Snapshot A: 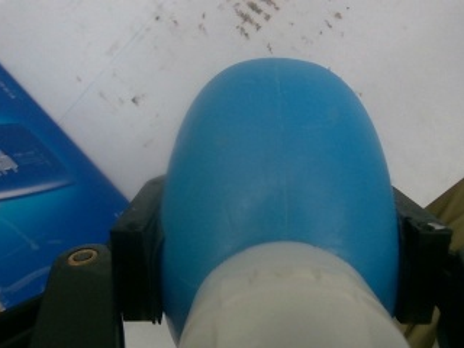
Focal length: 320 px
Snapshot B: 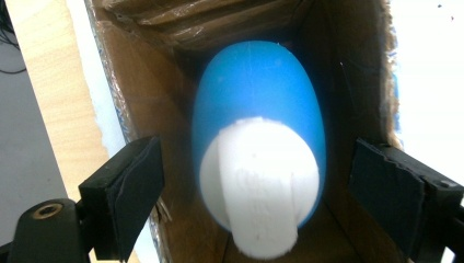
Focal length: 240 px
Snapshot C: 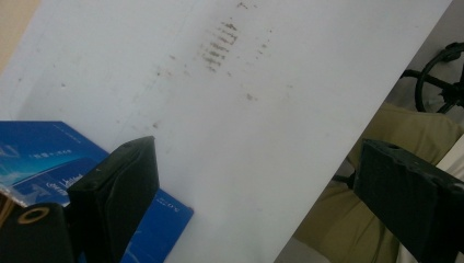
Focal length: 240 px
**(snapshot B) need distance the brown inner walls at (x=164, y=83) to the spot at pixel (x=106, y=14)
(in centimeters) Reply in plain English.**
The brown inner walls at (x=164, y=83) and the spot at pixel (x=106, y=14) are 4.6 centimeters apart.

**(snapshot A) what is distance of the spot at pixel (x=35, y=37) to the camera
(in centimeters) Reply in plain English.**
Along the camera's viewing axis, the spot at pixel (x=35, y=37) is 29.5 centimeters out.

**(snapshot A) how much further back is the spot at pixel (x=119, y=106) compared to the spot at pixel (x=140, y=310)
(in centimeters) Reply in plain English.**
The spot at pixel (x=119, y=106) sits deeper in the scene than the spot at pixel (x=140, y=310), by 22.1 centimeters.

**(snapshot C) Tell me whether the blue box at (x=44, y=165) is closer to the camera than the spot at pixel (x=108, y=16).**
yes

